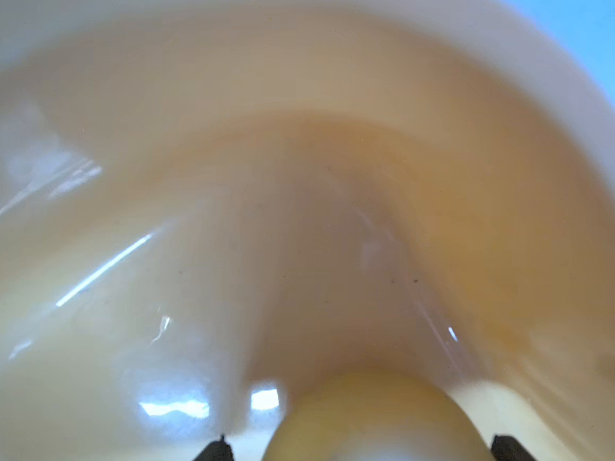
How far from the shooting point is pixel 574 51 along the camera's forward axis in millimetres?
93

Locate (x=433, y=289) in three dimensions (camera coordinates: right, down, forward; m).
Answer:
(0.039, 0.017, 0.102)

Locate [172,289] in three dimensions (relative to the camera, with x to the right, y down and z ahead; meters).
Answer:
(-0.035, 0.015, 0.102)

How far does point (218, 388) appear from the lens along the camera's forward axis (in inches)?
4.20

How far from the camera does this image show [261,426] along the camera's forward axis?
0.11 m

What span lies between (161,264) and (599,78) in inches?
5.17

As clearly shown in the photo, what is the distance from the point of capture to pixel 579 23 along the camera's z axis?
0.09 metres

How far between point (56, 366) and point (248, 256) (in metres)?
0.06

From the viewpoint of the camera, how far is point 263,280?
10.2cm

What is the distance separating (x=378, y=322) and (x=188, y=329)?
5.4 cm

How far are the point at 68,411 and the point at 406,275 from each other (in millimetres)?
101

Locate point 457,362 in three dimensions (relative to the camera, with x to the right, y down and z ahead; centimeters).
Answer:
(4.8, 3.9, 10.6)

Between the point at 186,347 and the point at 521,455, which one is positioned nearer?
the point at 521,455

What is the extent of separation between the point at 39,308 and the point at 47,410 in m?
0.03

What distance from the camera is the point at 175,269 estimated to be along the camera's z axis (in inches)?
3.99

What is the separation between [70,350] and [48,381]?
0.034 feet

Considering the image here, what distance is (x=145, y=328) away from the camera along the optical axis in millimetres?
104

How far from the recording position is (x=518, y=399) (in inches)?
4.30

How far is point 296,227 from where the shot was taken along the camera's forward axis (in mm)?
99

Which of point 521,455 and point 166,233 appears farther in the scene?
point 166,233

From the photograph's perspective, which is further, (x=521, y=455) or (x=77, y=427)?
(x=77, y=427)
